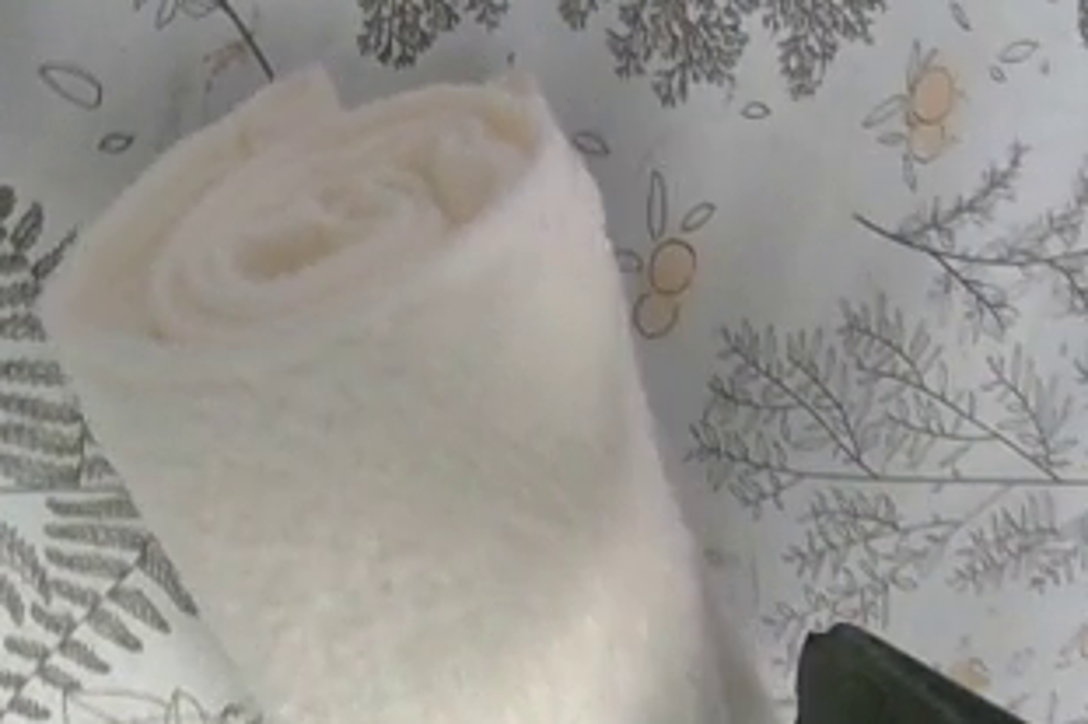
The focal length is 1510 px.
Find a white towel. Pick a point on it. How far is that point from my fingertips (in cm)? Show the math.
Where the fingertips would meet: at (375, 660), depth ≈ 14.9 cm
White towel: at (337, 334), depth ≈ 16.2 cm
Forward = object depth − fingertip depth = 16.2 − 14.9 = 1.3 cm
Right of the fingertips ≈ -0.4 cm
Down from the fingertips ≈ -3.3 cm
Distance = √(forward² + right² + down²) = √(1.3² + (-0.4)² + (-3.3)²) = 3.6 cm
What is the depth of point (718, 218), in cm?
24.7
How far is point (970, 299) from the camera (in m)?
0.285
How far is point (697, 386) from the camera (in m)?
0.257
